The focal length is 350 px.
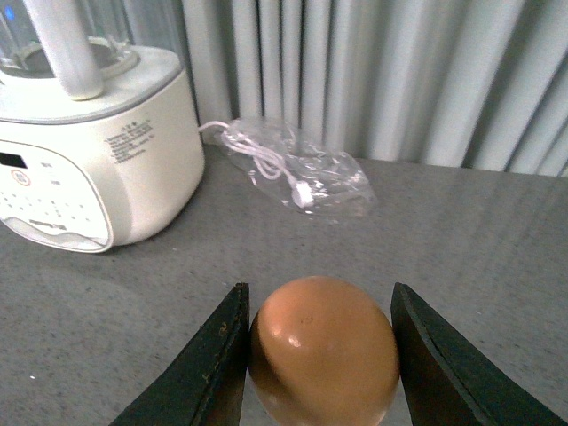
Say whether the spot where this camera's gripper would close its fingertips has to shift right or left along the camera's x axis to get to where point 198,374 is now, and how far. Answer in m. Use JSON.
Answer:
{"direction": "left", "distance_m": 0.024}

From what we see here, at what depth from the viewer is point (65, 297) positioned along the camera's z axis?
0.362m

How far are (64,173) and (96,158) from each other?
1.24 inches

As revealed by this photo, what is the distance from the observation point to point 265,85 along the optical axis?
1.638 feet

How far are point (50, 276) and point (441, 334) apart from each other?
42.6cm

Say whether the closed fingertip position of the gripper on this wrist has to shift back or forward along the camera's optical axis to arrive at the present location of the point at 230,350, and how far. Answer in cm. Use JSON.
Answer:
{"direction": "back", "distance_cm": 2.6}

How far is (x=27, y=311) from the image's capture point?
34.9 cm

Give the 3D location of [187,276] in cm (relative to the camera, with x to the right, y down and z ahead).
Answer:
(-10.5, 6.4, 38.3)

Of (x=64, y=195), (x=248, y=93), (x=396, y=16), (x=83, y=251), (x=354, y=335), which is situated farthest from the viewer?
(x=248, y=93)

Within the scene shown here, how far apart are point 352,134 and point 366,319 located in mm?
493

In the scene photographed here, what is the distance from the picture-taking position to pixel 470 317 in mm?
341

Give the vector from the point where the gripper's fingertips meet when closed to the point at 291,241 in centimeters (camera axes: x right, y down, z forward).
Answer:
(0.0, 0.6, 32.3)

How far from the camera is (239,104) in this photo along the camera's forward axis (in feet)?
1.766

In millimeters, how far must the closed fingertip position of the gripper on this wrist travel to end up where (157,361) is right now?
263

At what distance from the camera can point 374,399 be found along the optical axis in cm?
8.0

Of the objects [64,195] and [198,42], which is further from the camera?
[198,42]

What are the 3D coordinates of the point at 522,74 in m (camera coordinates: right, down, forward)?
(0.308, -0.185, 0.454)

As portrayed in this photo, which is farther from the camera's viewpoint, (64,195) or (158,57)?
(158,57)

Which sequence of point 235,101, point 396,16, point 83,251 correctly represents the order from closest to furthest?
point 83,251
point 396,16
point 235,101

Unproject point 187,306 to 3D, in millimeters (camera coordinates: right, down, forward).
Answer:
(-97, 89, 353)

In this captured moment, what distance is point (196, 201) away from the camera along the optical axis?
483mm

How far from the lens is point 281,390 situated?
3.21 inches

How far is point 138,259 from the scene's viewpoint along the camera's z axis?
401 mm

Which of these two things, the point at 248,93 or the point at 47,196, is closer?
the point at 47,196

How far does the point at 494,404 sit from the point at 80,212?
1.199 ft

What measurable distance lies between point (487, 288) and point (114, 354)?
1.223 feet

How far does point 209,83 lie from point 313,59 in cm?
15.8
